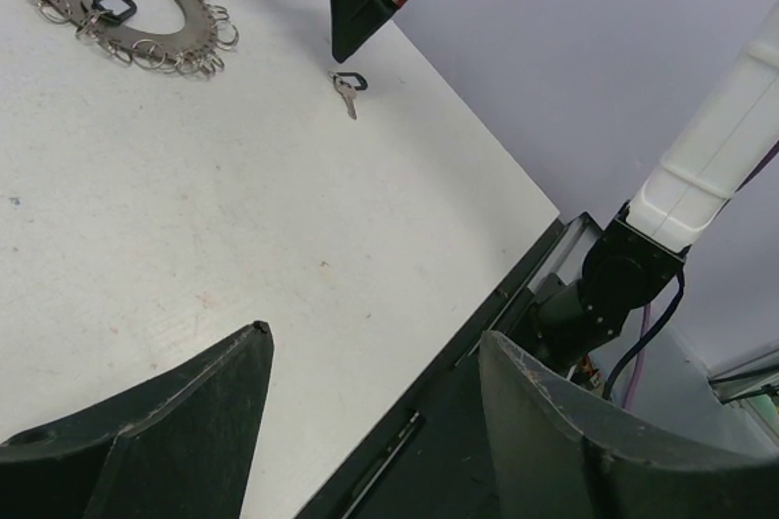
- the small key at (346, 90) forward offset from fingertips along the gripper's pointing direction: 41.1 centimeters
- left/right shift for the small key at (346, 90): left: 4.6 centimeters
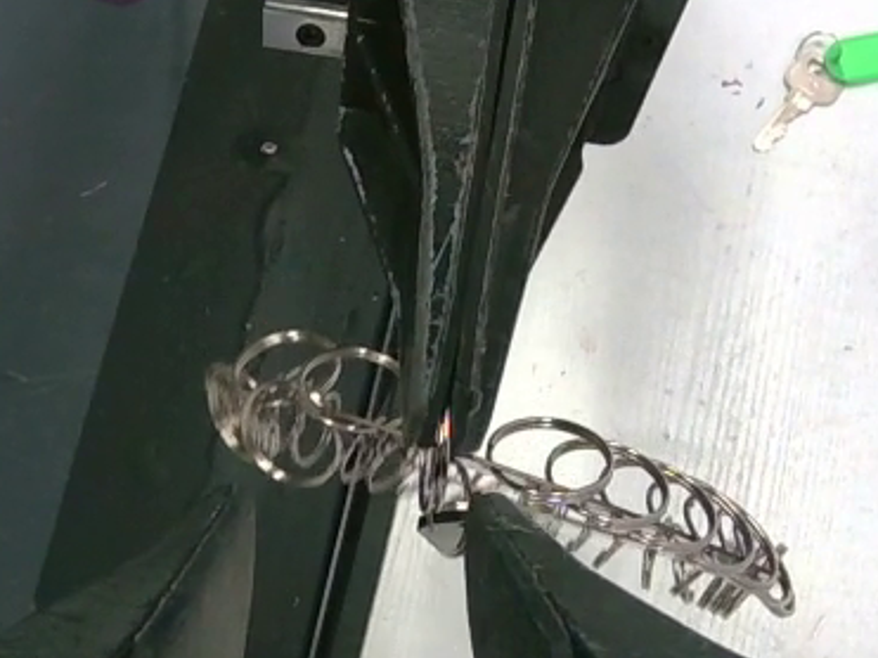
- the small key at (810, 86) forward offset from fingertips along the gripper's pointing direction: 29.3 centimeters
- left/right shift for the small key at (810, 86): right: 19.8 centimeters
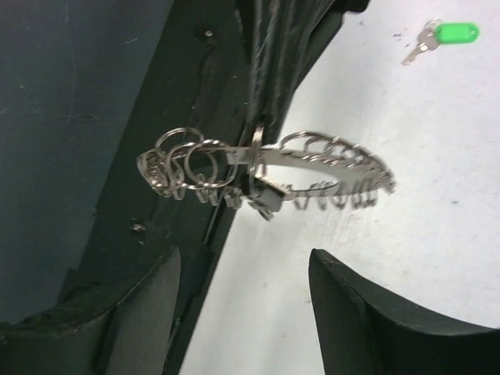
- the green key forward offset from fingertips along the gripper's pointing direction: 32.4 centimeters
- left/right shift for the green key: right: 23.2 centimeters
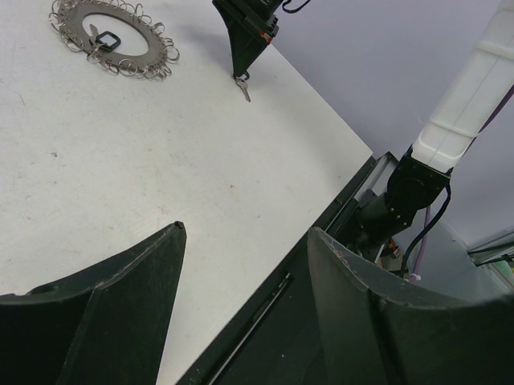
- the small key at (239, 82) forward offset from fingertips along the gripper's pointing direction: 41.0 centimeters
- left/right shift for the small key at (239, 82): left: 2.8 centimeters
